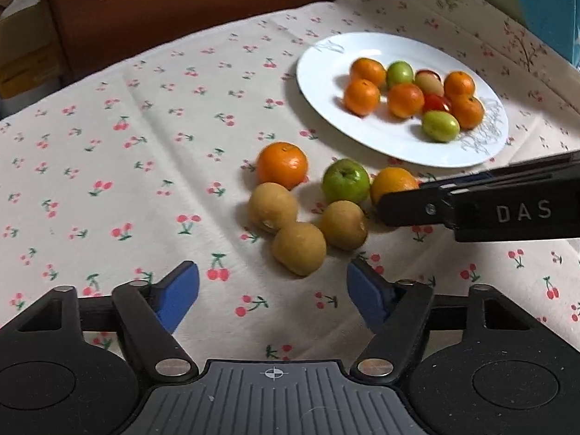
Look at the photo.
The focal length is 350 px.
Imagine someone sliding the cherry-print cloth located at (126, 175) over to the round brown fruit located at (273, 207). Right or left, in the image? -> right
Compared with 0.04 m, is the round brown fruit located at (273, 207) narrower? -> yes
